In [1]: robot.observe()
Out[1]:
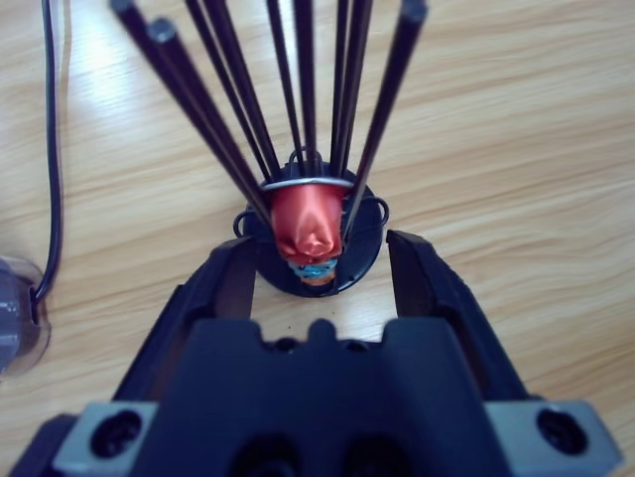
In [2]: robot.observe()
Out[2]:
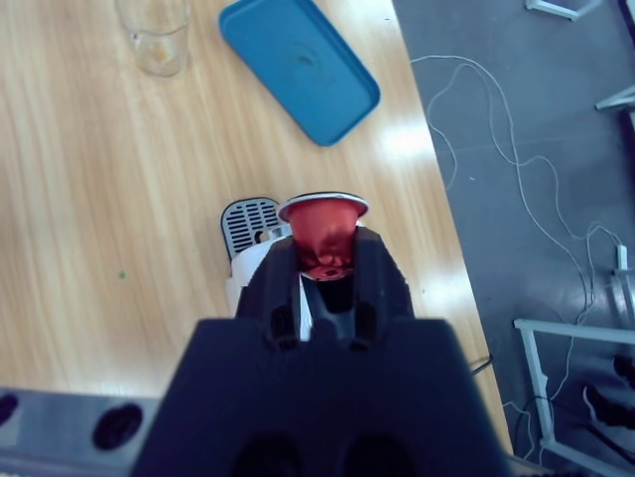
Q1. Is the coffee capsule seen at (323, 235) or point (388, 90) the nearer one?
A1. the coffee capsule seen at (323, 235)

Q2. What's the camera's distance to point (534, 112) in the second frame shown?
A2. 200.0 centimetres

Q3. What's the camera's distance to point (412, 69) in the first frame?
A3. 26.4 centimetres

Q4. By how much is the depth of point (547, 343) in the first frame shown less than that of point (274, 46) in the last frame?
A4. 21.4 centimetres

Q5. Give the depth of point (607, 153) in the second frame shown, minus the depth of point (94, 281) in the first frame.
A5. 211.5 centimetres

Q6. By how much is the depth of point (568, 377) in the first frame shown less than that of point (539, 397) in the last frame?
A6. 145.5 centimetres

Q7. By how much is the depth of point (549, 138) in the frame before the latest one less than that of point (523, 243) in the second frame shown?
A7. 153.9 centimetres

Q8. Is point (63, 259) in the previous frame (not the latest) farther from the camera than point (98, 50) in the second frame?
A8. no

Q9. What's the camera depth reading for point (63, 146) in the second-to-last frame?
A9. 24.9 centimetres

